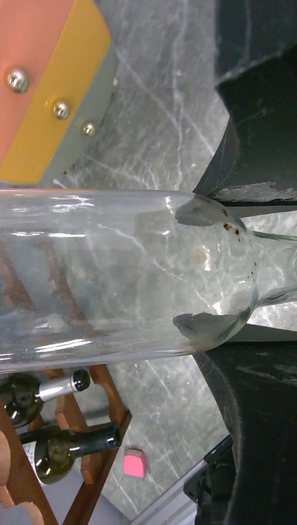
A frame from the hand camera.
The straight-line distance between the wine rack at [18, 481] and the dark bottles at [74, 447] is 10.3 centimetres.
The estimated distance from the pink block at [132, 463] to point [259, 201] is 62.0 centimetres.
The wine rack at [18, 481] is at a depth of 29.6 centimetres.
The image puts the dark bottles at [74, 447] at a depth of 38.8 centimetres.
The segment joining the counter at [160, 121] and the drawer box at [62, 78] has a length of 17.2 centimetres.
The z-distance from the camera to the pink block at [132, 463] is 53.4 centimetres.
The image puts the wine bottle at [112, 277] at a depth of 7.2 centimetres.
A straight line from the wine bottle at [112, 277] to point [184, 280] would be 2.1 centimetres long.
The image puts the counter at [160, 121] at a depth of 43.2 centimetres.
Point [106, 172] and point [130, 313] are 43.3 centimetres apart.
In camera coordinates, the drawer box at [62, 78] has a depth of 31.1 centimetres.
